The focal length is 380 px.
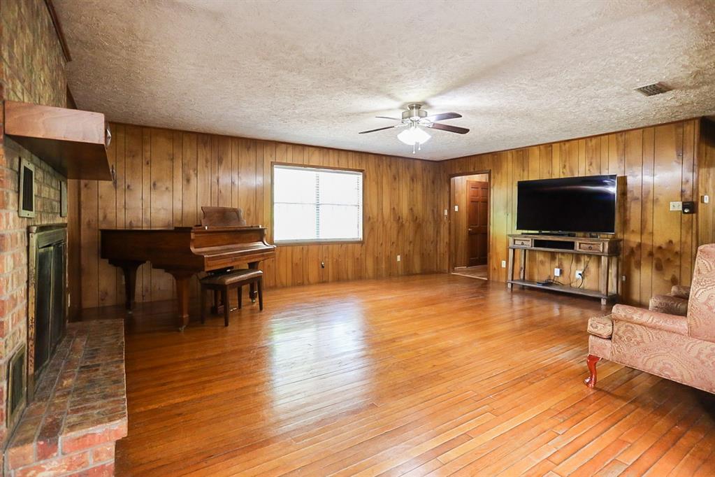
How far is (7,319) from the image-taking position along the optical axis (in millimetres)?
1351

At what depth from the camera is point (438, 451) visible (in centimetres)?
182

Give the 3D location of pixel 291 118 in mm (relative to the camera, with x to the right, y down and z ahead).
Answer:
(-813, -1469, 4602)

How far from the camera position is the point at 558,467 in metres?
1.71

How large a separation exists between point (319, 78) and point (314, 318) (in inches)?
97.3

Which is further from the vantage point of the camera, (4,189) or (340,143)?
(340,143)

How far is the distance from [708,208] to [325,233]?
5.35m

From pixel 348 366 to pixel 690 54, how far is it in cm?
344

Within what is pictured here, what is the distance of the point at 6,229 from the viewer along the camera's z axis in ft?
4.45

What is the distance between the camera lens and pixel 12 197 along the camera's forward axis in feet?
4.69

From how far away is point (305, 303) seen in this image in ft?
16.3

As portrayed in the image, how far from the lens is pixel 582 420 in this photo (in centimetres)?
211

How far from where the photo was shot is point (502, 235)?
678cm

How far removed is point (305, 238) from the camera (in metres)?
6.42

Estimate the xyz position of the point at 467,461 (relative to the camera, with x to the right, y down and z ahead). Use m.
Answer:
(0.51, 1.04, 1.74)

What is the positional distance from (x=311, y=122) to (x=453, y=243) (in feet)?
14.6

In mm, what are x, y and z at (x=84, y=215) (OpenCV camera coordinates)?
(-3388, -291, 4668)

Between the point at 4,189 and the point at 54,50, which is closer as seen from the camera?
the point at 4,189

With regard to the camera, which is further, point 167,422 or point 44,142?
point 167,422

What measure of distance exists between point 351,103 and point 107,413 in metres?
3.41

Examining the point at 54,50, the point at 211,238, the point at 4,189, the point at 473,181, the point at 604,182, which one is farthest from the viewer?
the point at 473,181

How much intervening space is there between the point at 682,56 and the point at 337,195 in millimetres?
4857

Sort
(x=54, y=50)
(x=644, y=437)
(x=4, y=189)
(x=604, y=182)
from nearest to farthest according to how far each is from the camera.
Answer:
(x=4, y=189)
(x=644, y=437)
(x=54, y=50)
(x=604, y=182)
